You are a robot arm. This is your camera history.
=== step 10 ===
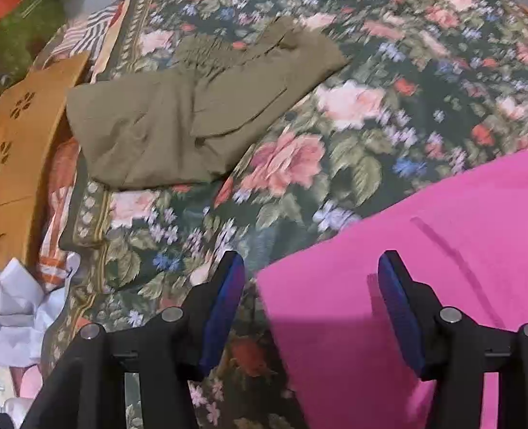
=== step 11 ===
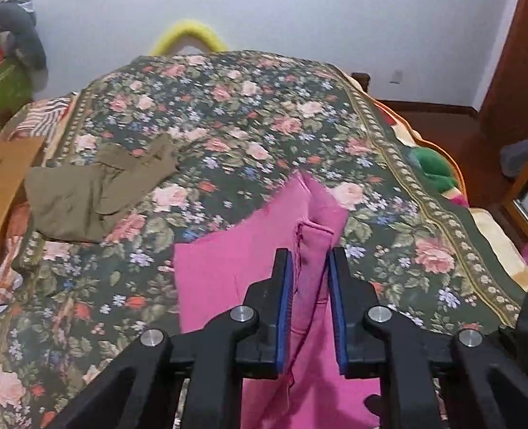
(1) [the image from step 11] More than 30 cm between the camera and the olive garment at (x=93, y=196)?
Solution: Yes
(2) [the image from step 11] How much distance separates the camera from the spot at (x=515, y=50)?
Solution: 127.2 cm.
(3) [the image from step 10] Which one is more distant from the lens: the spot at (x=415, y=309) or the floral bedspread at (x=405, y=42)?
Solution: The floral bedspread at (x=405, y=42) is further away.
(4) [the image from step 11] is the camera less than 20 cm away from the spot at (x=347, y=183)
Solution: No
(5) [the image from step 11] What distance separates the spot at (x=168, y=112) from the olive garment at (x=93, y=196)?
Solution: 28.3 cm
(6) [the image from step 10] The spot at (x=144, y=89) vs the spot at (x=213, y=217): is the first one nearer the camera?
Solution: No
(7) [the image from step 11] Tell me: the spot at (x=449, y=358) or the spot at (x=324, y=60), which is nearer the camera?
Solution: Going with the spot at (x=449, y=358).
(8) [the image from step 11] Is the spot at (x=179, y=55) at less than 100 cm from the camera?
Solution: Yes
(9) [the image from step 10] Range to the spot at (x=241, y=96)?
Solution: That's 31.0 cm.
